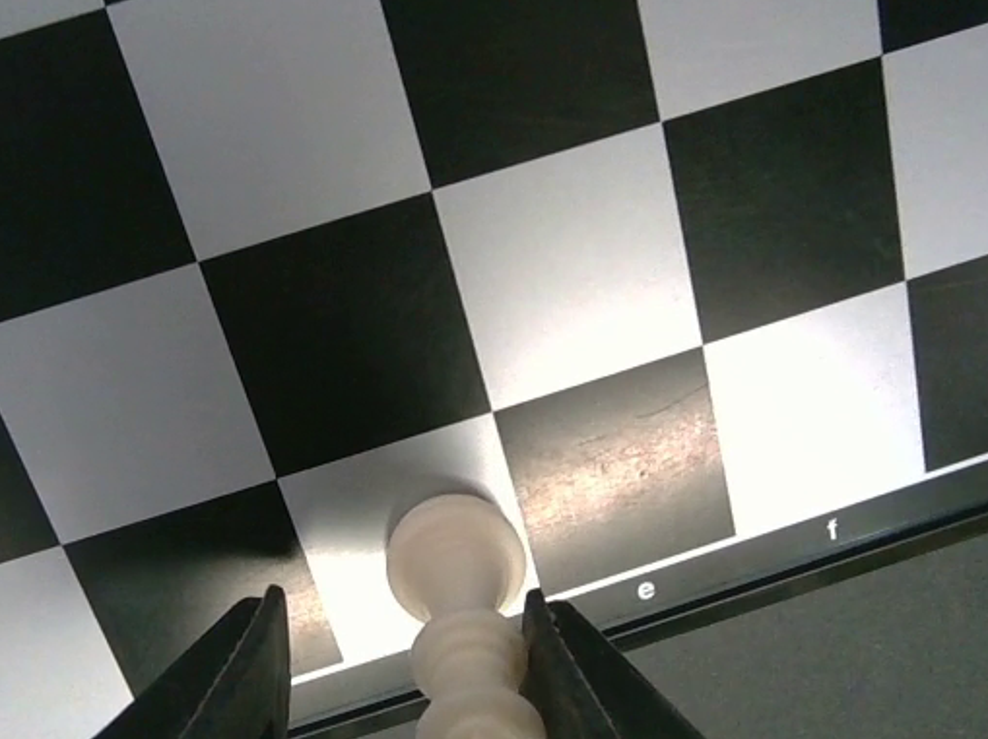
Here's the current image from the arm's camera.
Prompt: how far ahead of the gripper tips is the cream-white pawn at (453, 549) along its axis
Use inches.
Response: 0.4

